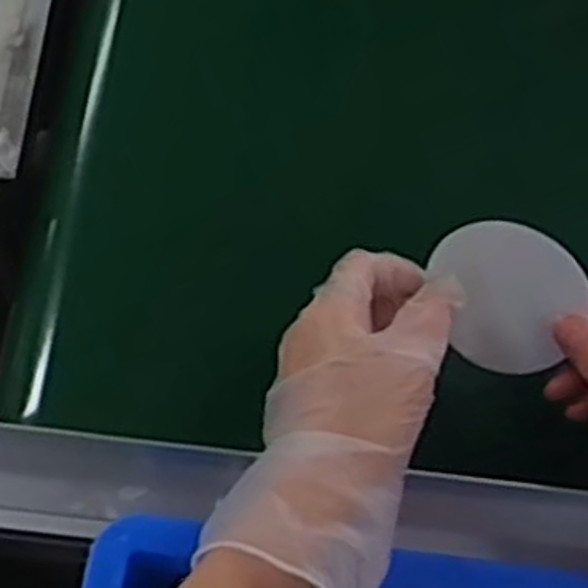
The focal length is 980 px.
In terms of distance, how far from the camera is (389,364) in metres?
0.39

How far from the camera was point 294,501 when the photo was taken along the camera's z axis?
35.3cm

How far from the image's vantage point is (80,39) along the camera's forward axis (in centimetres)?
55.6

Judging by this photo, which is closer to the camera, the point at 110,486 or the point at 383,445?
the point at 383,445

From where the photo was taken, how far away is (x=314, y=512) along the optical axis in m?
0.35

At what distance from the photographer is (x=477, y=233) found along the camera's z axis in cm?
42.8

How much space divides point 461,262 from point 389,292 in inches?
1.36

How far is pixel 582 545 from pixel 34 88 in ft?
1.18

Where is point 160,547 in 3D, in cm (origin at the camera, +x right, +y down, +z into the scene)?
(-5.5, 10.4, 39.9)

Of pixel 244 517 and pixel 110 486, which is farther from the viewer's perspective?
pixel 110 486

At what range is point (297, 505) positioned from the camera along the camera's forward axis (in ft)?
1.15

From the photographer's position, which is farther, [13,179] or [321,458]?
[13,179]

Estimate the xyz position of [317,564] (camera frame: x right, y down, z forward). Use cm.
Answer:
(0.8, 9.3, 33.7)

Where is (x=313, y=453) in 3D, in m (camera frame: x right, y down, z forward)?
(0.007, 0.059, 0.366)

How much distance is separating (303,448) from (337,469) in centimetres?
1.5

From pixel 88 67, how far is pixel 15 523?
0.844ft

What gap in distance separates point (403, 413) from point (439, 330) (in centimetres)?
4.5

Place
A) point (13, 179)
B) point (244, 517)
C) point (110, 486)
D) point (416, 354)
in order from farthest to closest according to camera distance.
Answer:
1. point (13, 179)
2. point (110, 486)
3. point (416, 354)
4. point (244, 517)

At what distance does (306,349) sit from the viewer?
15.85 inches

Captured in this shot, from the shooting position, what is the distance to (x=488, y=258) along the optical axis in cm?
43.2

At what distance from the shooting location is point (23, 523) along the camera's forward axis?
430mm

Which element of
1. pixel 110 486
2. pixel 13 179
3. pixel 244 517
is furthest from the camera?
pixel 13 179
